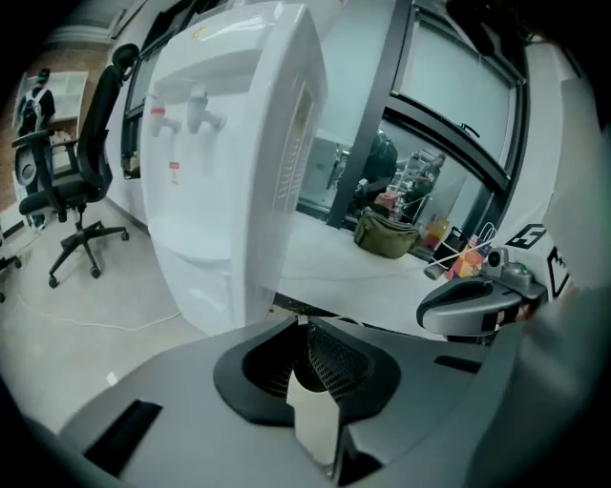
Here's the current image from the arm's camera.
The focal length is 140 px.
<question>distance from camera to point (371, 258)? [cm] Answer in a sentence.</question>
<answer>In camera coordinates, point (371, 258) has a depth of 55.0 cm.</answer>
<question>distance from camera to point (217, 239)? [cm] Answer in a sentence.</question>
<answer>In camera coordinates, point (217, 239) has a depth of 22.1 cm.</answer>
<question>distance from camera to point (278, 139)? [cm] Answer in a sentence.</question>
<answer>In camera coordinates, point (278, 139) has a depth of 17.0 cm.</answer>
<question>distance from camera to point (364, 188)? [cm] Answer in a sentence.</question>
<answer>In camera coordinates, point (364, 188) has a depth of 72.3 cm.</answer>
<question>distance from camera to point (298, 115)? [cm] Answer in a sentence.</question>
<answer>In camera coordinates, point (298, 115) has a depth of 18.6 cm.</answer>
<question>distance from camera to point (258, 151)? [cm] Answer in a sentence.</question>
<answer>In camera coordinates, point (258, 151) has a depth of 14.2 cm.</answer>
